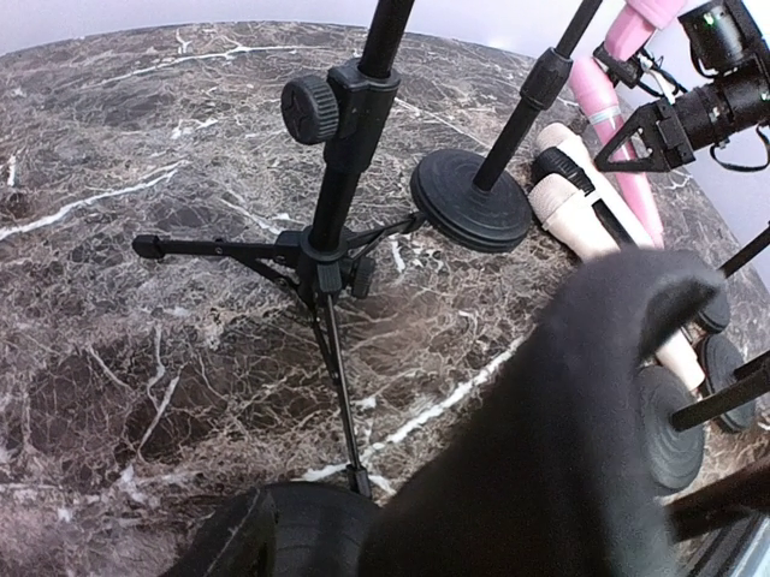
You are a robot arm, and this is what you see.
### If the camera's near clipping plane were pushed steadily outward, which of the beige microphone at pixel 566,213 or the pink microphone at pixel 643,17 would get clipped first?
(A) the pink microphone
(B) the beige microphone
(A)

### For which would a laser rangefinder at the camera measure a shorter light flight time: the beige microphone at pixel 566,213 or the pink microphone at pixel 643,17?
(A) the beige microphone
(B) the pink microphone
(B)

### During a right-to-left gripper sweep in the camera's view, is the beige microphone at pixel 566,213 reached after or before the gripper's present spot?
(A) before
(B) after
(A)

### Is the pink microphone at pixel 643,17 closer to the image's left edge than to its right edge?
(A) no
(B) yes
(A)

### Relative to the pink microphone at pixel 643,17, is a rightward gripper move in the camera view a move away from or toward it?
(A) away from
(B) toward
(B)

